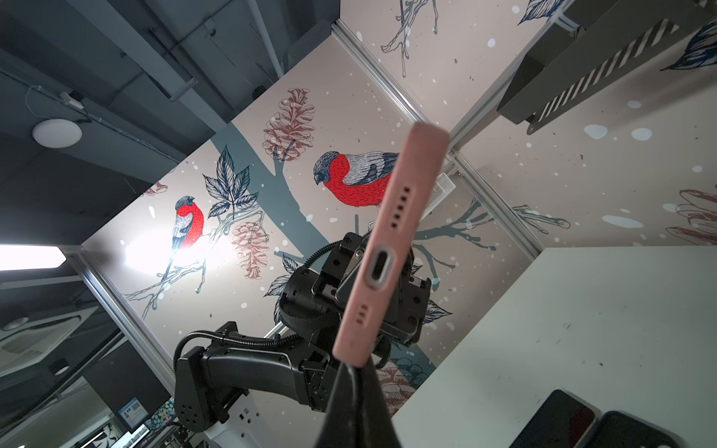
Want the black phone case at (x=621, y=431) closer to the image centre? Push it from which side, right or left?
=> right
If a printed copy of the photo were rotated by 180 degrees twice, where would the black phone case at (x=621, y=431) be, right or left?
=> right
